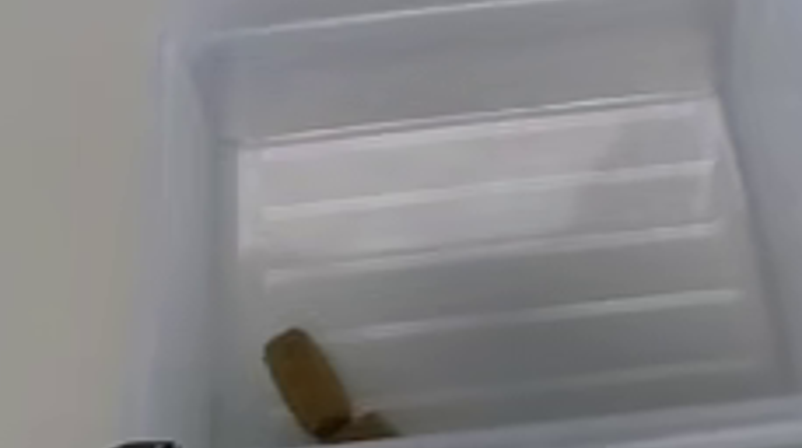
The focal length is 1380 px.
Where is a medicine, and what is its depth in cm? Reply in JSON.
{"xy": [309, 386], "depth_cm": 21.2}
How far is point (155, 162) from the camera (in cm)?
25.1
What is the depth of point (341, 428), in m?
0.214
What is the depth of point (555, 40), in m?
0.259
